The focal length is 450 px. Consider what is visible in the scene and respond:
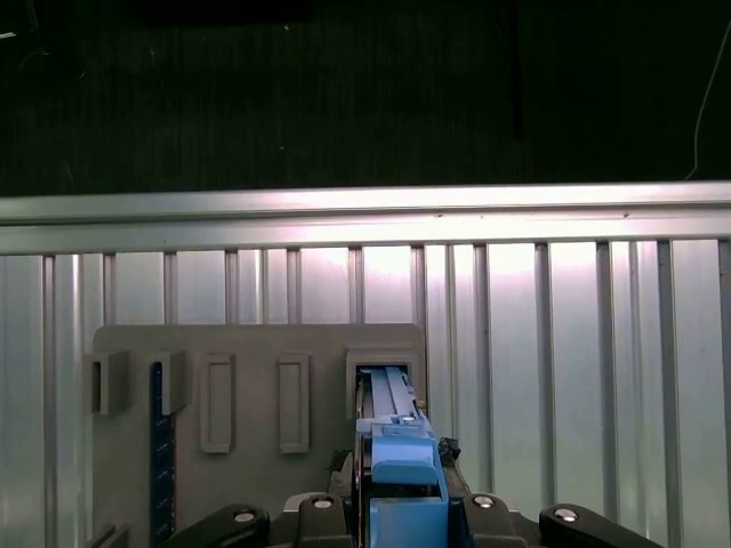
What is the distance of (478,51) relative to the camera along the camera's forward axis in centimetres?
109.0

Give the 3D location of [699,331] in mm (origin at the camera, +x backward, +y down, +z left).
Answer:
(-287, 33, -215)

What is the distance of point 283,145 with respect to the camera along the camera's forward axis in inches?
42.21

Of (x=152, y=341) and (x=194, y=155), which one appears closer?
(x=152, y=341)

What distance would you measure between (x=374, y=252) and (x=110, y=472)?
0.21 metres

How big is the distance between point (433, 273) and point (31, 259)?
0.26 meters

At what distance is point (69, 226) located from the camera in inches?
11.33

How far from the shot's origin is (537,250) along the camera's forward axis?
29.0cm

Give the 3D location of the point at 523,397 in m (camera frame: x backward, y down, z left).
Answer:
(-0.286, 0.074, -0.101)

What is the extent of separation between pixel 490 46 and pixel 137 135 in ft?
2.88

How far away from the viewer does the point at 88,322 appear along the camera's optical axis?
28.6 centimetres

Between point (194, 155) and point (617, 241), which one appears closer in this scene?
point (617, 241)

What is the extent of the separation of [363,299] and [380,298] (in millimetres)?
11

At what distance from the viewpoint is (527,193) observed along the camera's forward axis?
288 millimetres

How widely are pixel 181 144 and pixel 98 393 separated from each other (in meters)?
0.94

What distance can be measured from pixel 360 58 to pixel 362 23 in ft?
0.29

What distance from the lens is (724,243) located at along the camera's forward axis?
0.29m

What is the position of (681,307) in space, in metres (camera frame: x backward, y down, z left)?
(-0.288, 0.017, -0.204)

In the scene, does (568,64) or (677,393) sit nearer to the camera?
(677,393)

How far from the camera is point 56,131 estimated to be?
42.39 inches

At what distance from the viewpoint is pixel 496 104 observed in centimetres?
108.5
